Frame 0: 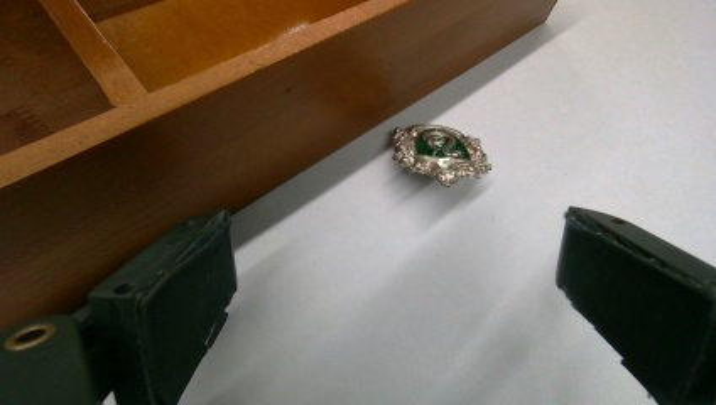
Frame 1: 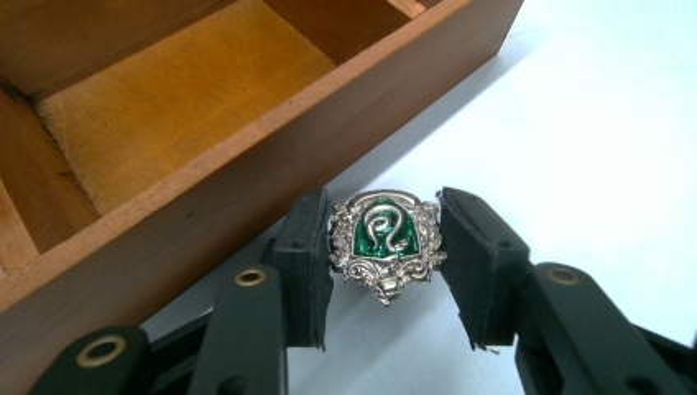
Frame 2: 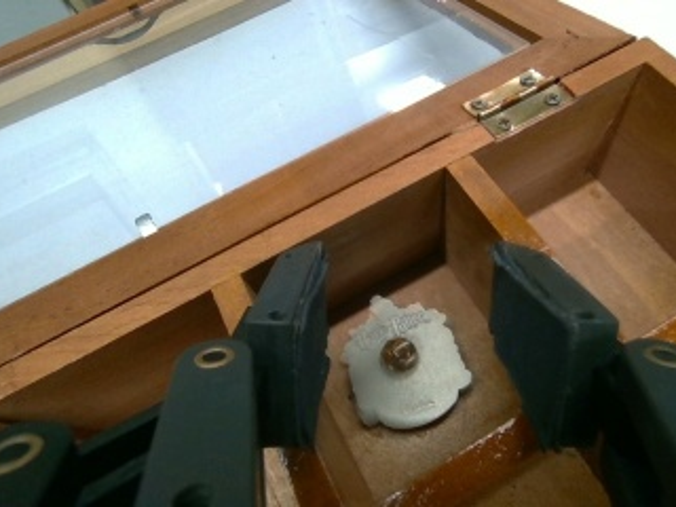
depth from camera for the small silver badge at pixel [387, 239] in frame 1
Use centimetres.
8.7 centimeters or so.
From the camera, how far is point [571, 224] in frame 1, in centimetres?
That's 13.9 centimeters.
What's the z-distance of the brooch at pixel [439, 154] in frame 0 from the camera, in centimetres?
Roughly 12.4 centimeters from the viewpoint.
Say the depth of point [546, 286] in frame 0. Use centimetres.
11.7 centimeters, roughly.
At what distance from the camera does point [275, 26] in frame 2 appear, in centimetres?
The camera is 21.6 centimeters from point [275, 26] in frame 2.
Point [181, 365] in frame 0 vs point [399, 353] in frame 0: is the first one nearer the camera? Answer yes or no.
yes
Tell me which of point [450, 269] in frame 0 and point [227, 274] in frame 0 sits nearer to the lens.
Closer: point [227, 274] in frame 0
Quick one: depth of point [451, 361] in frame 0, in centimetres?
Its depth is about 10.3 centimeters.
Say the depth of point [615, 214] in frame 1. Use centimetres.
Around 14.1 centimeters.
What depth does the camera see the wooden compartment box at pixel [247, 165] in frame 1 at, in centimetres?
Depth: 9.8 centimeters.
